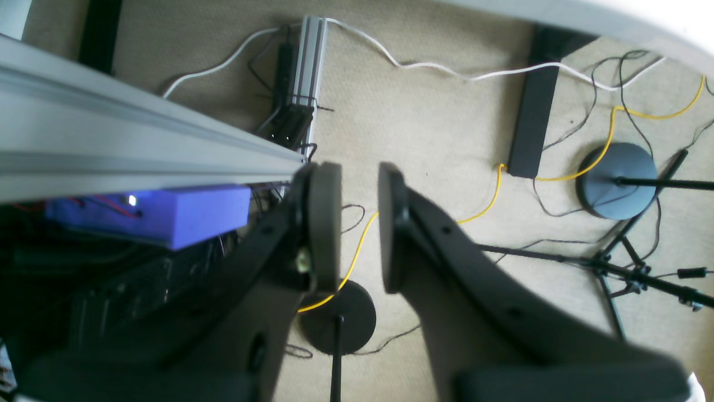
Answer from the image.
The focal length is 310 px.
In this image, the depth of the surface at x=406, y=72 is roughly 84 cm.
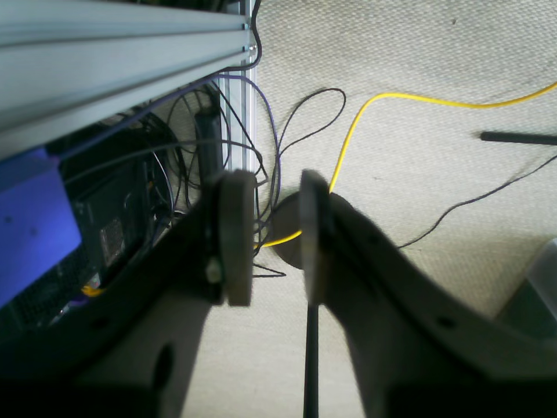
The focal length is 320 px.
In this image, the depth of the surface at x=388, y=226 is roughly 74 cm.
